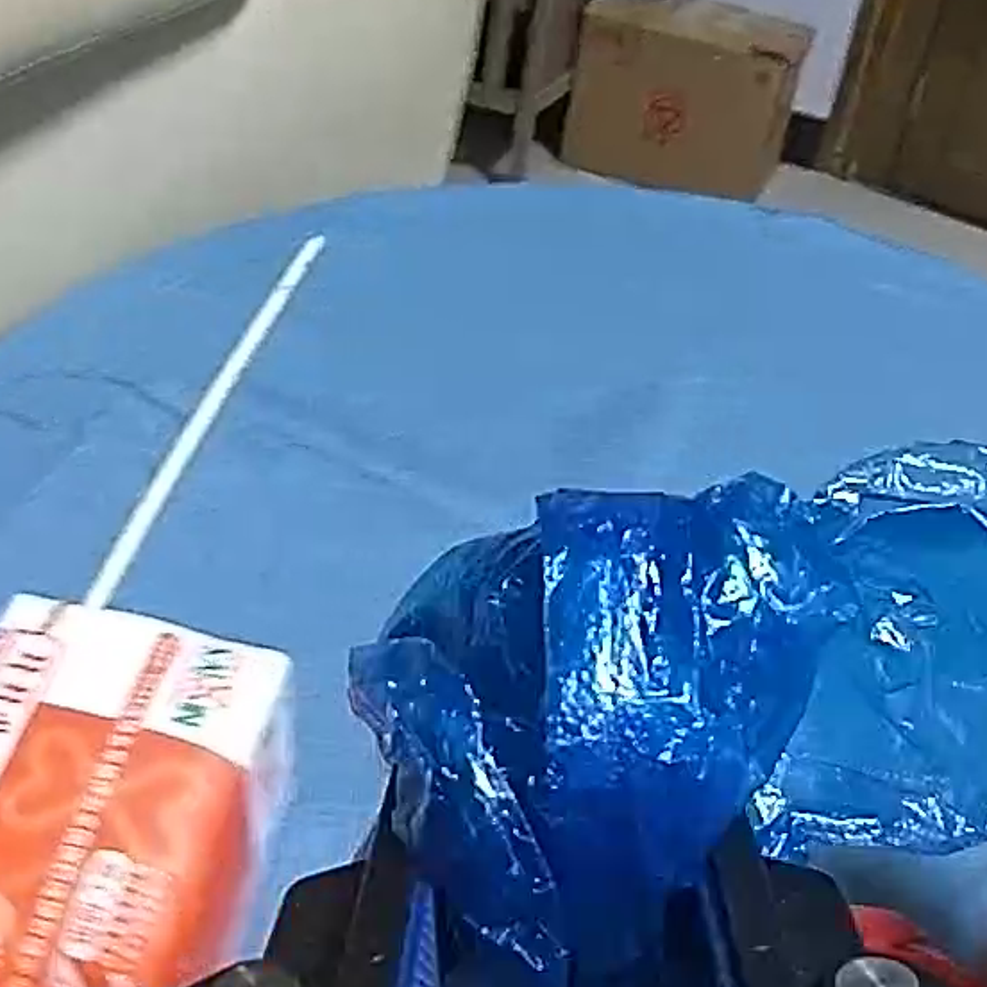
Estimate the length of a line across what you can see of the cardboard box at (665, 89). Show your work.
Real size ≈ 46.9 cm
Edge pixels: (575, 76), (791, 109)
Apparent size = √((791 − 575)² + (109 − 76)²) = 219 px
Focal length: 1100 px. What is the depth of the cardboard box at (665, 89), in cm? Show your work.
Distance from the camera = focal length × real size / apparent size = 1100 × 46.9 / 219 = 235.6 cm
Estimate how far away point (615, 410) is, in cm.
54.1
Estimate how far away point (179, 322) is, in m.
0.539
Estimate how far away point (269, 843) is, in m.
0.313
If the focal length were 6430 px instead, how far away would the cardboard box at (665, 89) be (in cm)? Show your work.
Distance from the camera = focal length × real size / apparent size = 6430 × 46.9 / 219 = 1377.0 cm
